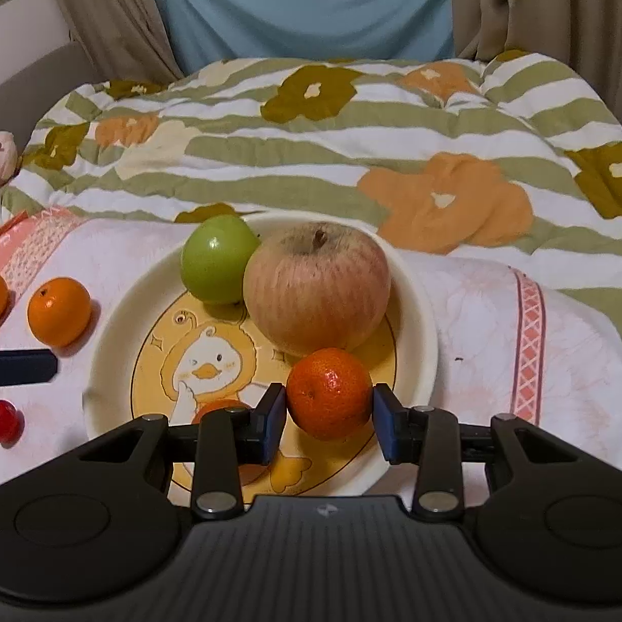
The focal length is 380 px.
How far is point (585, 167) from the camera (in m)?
0.556
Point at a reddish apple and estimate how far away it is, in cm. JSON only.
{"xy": [319, 288], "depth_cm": 16.6}
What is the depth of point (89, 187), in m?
0.836
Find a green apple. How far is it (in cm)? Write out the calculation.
Location: (218, 259)
Opposite edges: (204, 302), (231, 214)
Size in pixels = √((231 - 204)² + (302 - 214)²) = 92 px
Actual size ≈ 5.7 cm
Distance from the camera = focal length × actual size / size in pixels = 380 × 5.7 / 92 = 23.5 cm
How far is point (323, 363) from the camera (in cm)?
14.0
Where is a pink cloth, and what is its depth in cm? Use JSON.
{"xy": [483, 316], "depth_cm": 21.3}
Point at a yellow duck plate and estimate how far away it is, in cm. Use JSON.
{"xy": [108, 356], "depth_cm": 20.7}
